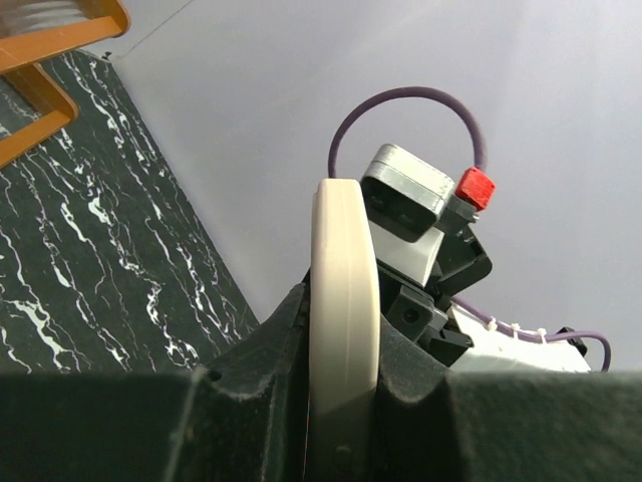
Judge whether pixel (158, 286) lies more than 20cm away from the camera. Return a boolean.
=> True
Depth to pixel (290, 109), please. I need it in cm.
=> Roughly 78.3cm
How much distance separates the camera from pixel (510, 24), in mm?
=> Roughly 676mm
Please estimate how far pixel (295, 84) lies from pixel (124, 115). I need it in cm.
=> Roughly 29.7cm
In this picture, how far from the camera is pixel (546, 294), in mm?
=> Roughly 726mm
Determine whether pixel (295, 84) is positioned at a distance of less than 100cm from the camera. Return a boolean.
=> True
